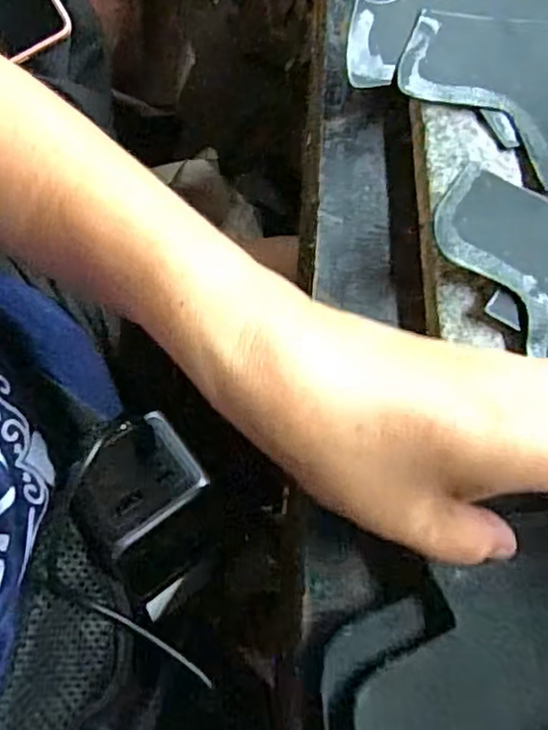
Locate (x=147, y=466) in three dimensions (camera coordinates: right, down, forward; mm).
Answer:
(-57, 40, 299)

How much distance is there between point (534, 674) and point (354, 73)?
0.240 m

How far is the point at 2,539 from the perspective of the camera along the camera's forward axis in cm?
26.4

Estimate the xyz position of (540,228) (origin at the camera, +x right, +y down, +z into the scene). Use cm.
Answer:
(10.8, -5.9, 26.9)

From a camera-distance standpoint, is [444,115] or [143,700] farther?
[143,700]

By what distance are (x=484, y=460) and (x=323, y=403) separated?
0.152 ft

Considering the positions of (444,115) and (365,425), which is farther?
(444,115)

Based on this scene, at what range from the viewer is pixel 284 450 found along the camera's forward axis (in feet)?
0.671

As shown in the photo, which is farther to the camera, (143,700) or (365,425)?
(143,700)

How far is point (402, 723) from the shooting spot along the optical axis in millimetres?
256

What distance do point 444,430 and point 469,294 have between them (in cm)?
9.9

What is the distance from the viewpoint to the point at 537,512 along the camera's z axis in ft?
0.824

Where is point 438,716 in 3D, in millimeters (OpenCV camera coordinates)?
(55, 116, 263)

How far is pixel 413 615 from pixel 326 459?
0.313 feet

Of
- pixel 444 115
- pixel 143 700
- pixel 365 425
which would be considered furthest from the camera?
pixel 143 700

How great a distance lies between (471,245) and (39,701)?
0.823 ft

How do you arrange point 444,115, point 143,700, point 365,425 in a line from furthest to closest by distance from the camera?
1. point 143,700
2. point 444,115
3. point 365,425

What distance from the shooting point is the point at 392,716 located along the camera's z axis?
0.834 feet

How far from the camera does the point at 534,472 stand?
19.7 cm

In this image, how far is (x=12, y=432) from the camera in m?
0.282

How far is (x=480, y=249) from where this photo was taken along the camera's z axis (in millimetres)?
260

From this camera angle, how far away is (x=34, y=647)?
28.4 centimetres

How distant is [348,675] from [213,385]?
0.120m
